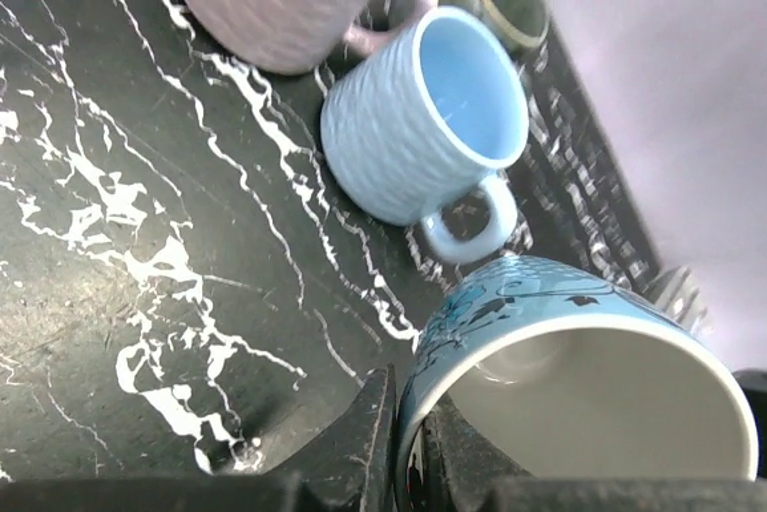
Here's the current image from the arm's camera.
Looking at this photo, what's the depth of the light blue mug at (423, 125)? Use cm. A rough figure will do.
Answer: approx. 26 centimetres
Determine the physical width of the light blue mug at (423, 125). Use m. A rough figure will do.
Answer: approx. 0.12 metres
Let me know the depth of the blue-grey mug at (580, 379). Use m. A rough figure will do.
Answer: approx. 0.17 metres
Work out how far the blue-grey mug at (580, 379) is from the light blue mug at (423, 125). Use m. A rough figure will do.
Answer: approx. 0.16 metres
